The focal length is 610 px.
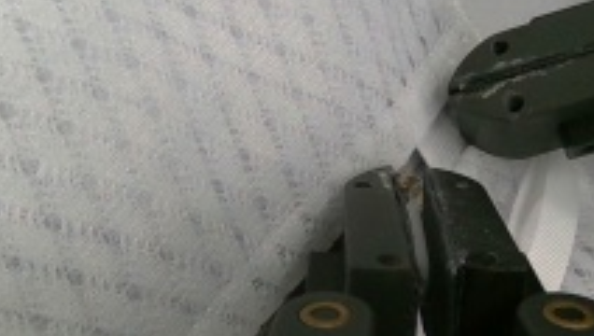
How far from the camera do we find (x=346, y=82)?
0.384ft

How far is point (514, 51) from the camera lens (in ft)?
0.393

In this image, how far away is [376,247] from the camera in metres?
0.079

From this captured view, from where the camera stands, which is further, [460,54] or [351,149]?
[460,54]

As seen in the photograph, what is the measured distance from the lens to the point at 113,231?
0.301ft

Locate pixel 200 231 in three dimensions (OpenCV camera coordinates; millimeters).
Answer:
(-15, 10, 98)

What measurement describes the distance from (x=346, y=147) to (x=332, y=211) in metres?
0.015

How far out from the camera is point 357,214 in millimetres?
88

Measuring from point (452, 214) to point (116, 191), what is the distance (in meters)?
0.050

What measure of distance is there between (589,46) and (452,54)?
1.13 inches

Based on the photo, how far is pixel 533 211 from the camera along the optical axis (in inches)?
4.88

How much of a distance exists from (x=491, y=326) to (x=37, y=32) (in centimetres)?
7.6

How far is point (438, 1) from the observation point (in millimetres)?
133

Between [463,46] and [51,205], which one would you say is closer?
[51,205]

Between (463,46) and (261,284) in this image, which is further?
(463,46)

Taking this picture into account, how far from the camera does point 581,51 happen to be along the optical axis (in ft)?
0.374

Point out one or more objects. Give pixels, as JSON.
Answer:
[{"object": "white mesh bag", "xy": [37, 158]}]

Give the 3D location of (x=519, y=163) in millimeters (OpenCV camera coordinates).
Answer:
(50, -1, 133)
